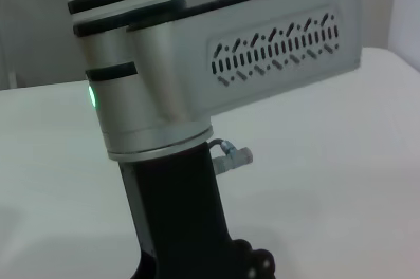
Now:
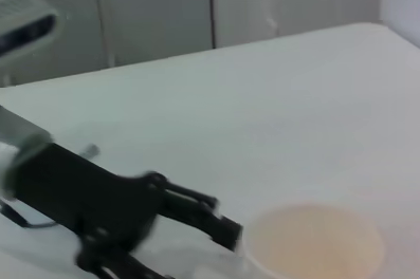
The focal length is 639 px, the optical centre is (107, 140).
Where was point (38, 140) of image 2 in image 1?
moved
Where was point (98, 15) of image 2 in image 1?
hidden
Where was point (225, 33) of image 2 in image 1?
hidden
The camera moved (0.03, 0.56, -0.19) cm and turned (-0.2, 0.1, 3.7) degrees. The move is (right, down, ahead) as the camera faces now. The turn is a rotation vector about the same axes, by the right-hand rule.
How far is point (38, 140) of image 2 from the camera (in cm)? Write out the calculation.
Match in image 1: it moved, so can't triangulate
Estimated depth ≈ 43.5 cm
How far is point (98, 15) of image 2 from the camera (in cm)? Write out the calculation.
Match in image 1: hidden, so can't triangulate
Estimated depth ≈ 159.0 cm
